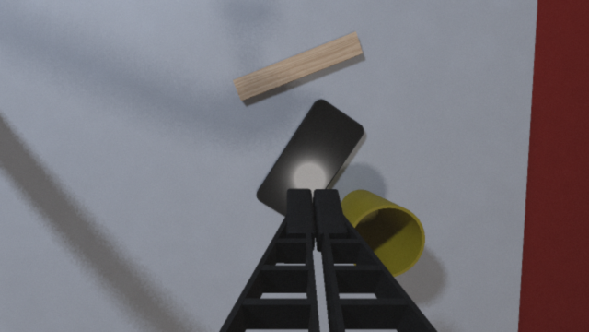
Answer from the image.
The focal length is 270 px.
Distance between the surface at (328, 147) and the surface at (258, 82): 111 mm
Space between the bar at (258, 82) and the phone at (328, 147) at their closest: 31 mm
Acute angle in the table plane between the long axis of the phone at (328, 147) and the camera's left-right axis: 57°
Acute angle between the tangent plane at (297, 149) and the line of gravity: 90°
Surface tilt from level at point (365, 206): 84°
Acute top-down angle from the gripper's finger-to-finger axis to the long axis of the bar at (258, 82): 22°
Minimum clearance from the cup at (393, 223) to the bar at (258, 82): 151 mm
